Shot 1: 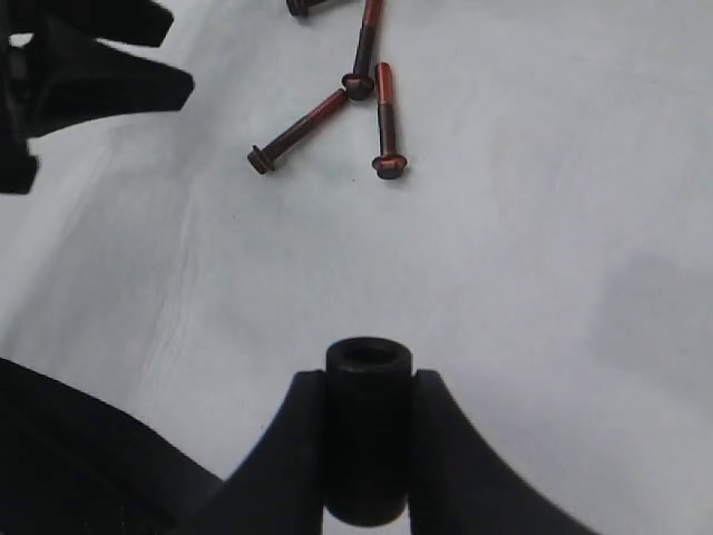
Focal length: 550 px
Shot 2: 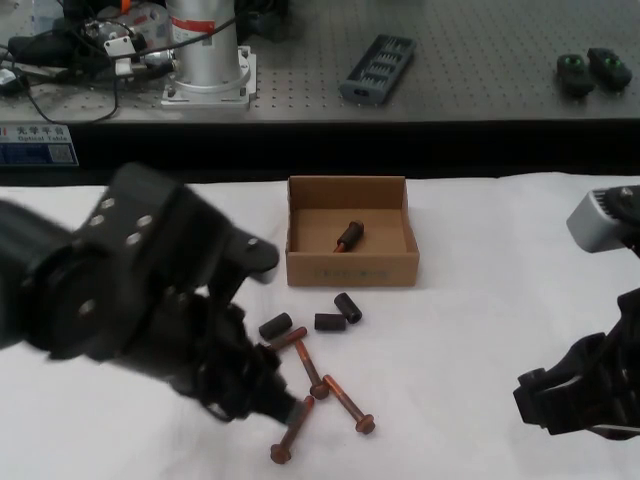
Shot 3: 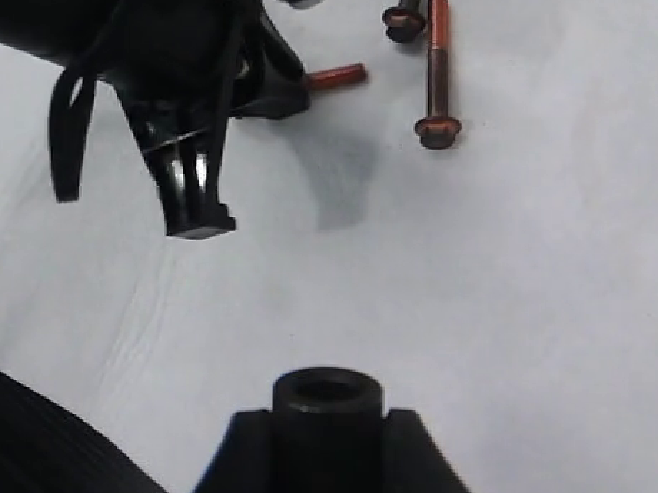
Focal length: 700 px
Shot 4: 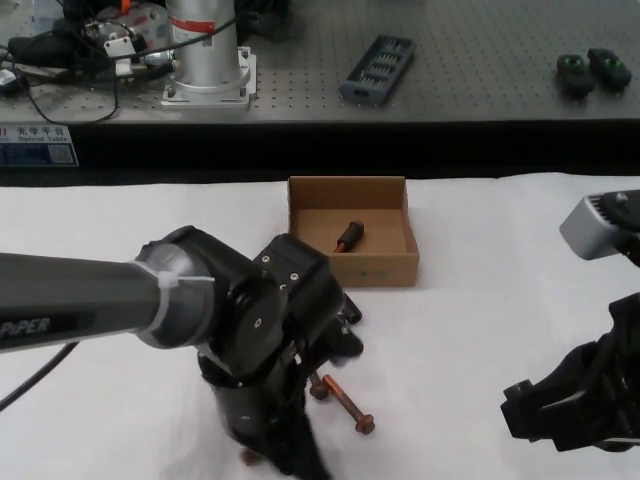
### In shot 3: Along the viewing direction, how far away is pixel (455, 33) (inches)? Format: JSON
{"value_in": 11.8}

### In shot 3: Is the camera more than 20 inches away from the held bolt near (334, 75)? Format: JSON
{"value": false}

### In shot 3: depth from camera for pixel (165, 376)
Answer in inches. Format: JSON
{"value_in": 12.5}

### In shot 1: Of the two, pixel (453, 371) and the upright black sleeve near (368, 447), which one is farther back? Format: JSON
{"value": "pixel (453, 371)"}

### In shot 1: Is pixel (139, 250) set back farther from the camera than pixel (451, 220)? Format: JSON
{"value": true}

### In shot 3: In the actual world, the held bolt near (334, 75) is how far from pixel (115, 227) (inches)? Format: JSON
{"value_in": 5.1}

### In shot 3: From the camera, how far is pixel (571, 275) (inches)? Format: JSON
{"value_in": 10.4}

